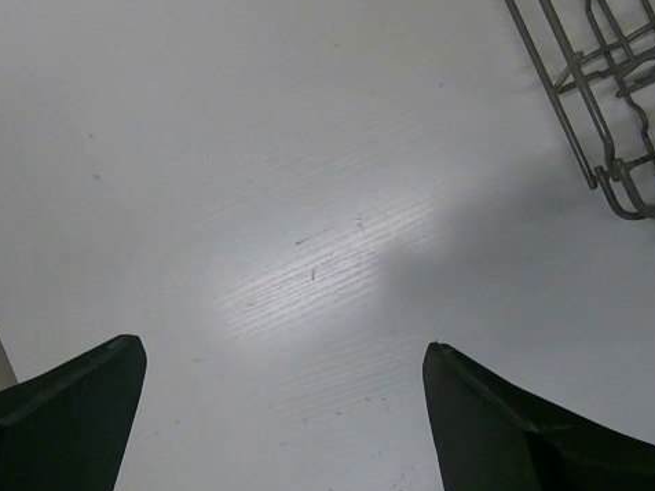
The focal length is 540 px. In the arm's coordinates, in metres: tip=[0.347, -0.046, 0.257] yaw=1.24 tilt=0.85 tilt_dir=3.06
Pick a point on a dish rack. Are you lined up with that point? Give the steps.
Dish rack: pixel (648, 51)
Spot straight below the gripper: (385, 294)
Offset right in the picture ≈ 0.156 m
Offset up in the picture ≈ 0.152 m
Picture right, in the arm's axes = (cos(yaw), sin(yaw)) = (cos(1.24), sin(1.24)) = (0.325, 0.946)
Picture up, in the arm's axes = (-sin(yaw), cos(yaw)) = (-0.946, 0.325)
Move = offset right × picture right + offset up × picture up = 0.156 × (0.325, 0.946) + 0.152 × (-0.946, 0.325) = (-0.093, 0.197) m
New position = tip + move = (0.347, -0.046) + (-0.093, 0.197) = (0.254, 0.151) m
Distance to move = √((-0.093)² + 0.197²) = 0.218 m
Lined up (within 0.02 m)? 0.218 ≥ 0.02, so no
